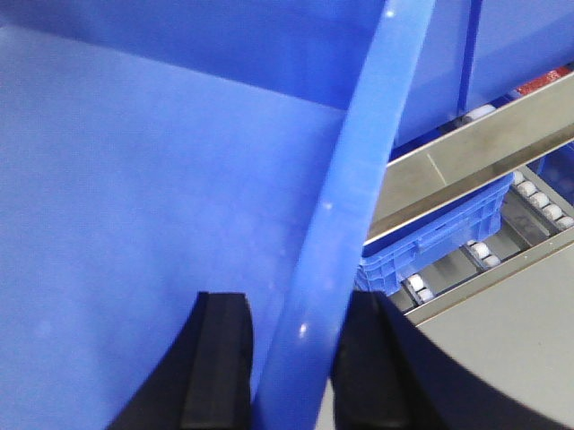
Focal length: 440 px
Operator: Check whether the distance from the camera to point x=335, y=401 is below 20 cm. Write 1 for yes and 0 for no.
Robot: 1
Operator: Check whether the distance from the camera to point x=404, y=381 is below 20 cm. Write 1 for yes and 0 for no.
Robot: 1
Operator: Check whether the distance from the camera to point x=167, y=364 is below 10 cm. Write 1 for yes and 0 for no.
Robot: 1
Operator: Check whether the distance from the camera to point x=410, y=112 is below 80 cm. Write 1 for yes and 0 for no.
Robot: 1
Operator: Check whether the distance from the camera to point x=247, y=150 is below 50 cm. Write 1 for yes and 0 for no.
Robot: 1
